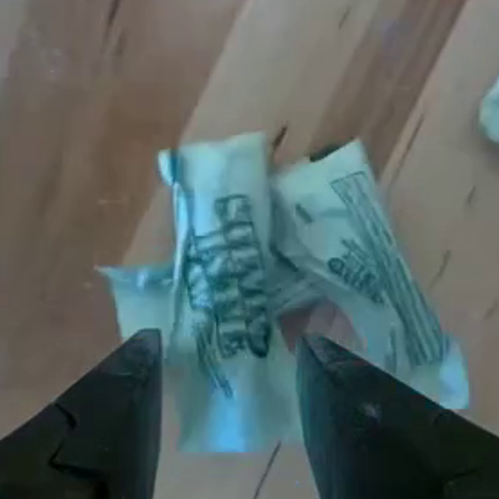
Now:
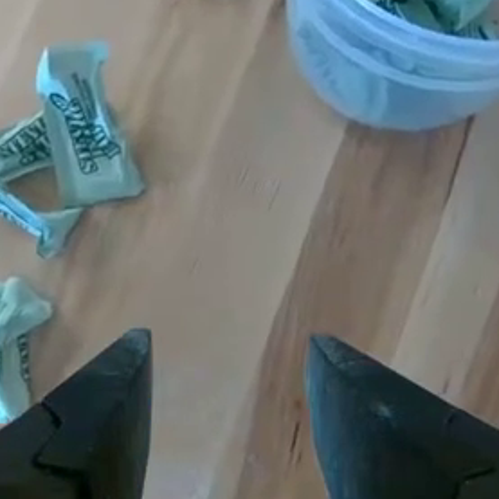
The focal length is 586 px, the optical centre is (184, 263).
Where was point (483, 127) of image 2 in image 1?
out of view
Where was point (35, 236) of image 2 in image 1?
out of view
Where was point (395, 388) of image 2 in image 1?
on the gripper
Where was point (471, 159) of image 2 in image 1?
out of view
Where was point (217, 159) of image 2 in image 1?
out of view
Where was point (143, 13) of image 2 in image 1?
out of view
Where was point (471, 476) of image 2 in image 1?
on the gripper
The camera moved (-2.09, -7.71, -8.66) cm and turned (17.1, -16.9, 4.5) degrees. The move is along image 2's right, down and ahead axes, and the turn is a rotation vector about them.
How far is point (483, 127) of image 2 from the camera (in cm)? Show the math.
In image 1: out of view, so can't triangulate
Estimated depth: about 21.8 cm
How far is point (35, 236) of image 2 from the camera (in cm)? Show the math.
In image 1: out of view, so can't triangulate
Estimated depth: about 22.5 cm
